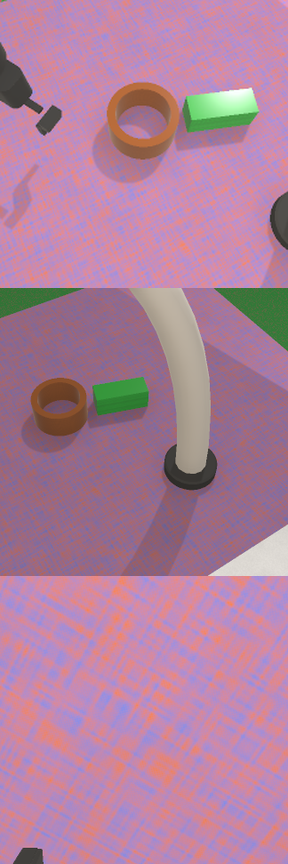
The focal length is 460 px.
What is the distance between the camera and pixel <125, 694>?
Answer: Around 208 mm
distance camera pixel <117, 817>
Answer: Around 222 mm
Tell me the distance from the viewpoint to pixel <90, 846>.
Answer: Around 227 mm
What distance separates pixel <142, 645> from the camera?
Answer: Around 203 mm
